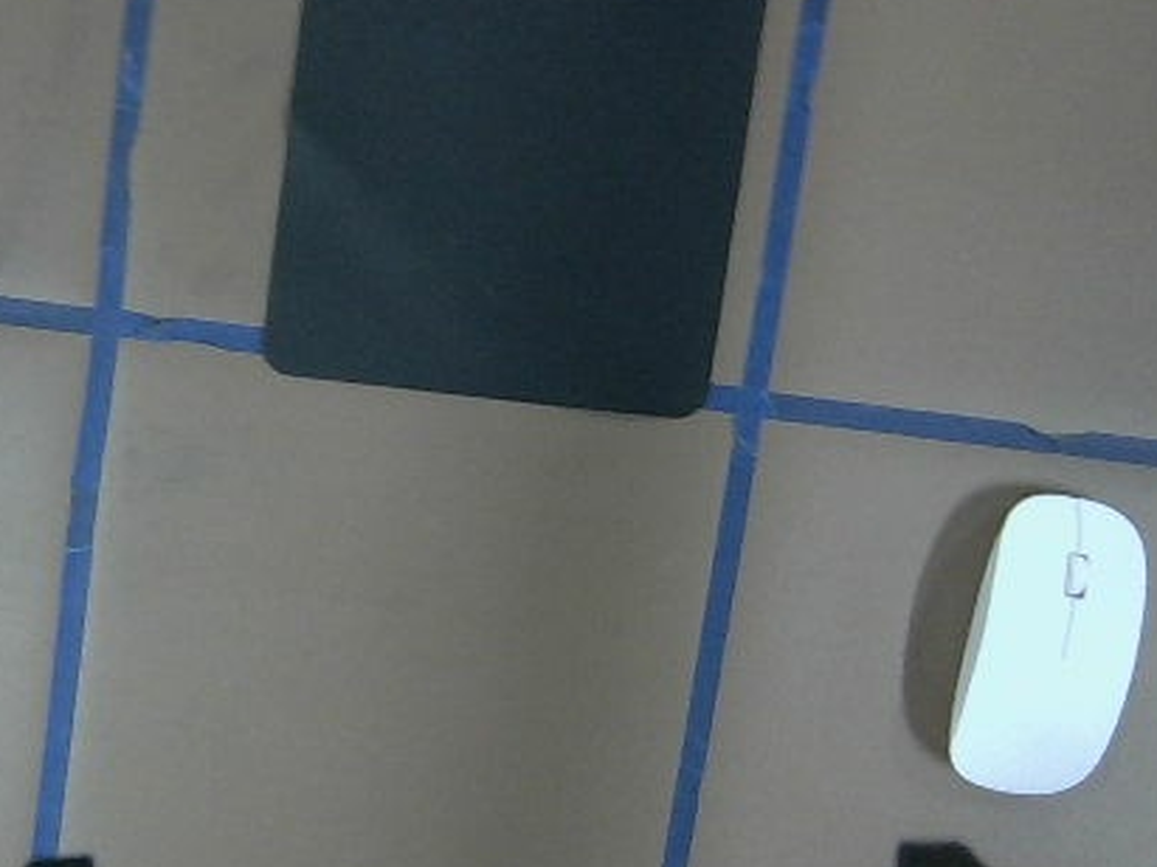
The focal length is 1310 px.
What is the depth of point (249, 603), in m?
0.487
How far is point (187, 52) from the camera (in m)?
0.464
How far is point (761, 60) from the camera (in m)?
0.467
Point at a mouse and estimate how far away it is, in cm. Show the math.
Pixel: (1065, 589)
Endpoints: (1018, 793), (1087, 499)
Apparent size = sqrt((1087 - 1018)**2 + (793 - 499)**2) = 302 px
True size ~ 11.2 cm
Distance from the camera = focal length * true size / apparent size = 1310 * 11.2 / 302 = 48.6 cm
